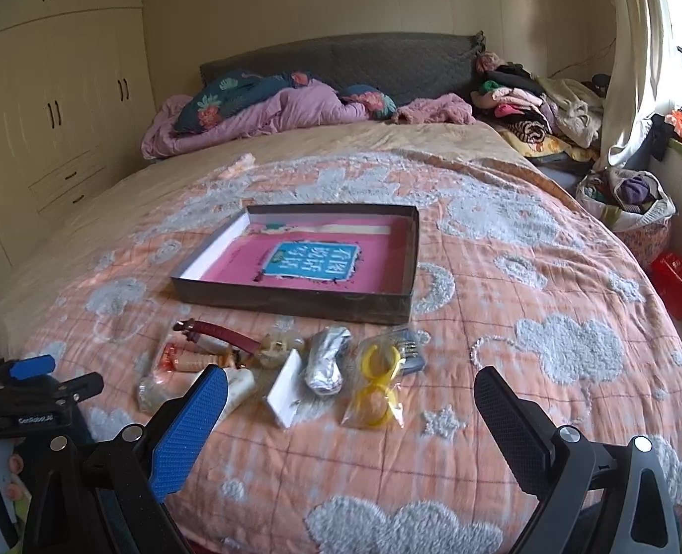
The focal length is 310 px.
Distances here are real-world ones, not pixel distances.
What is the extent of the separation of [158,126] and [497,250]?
6.287ft

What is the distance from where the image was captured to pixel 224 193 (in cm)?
71.3

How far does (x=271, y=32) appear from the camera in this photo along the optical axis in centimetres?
179.0

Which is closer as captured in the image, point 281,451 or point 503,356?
point 281,451

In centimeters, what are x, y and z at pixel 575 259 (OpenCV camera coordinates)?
(35.3, -3.0, 36.0)

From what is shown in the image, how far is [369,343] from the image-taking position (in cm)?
27.7

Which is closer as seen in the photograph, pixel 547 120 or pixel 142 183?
pixel 142 183

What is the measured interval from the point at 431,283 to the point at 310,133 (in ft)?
3.986

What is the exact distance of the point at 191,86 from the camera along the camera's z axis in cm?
211.9

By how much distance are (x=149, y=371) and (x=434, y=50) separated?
2.249m

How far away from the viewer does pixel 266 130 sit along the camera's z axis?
1.499m

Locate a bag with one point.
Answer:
(627, 202)

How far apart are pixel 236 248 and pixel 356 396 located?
327mm

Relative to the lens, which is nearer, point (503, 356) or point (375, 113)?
point (503, 356)

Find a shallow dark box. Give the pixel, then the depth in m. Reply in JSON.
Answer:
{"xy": [304, 301], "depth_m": 0.321}

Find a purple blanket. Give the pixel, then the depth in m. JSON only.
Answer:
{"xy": [274, 103], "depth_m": 1.437}

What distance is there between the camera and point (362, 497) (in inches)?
7.28

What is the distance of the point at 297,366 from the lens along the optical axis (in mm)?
265

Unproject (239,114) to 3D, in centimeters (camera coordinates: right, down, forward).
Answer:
(-55.9, -89.1, 143.5)

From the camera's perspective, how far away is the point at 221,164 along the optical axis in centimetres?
107.1

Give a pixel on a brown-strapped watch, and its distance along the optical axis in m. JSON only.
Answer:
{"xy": [219, 334], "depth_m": 0.282}
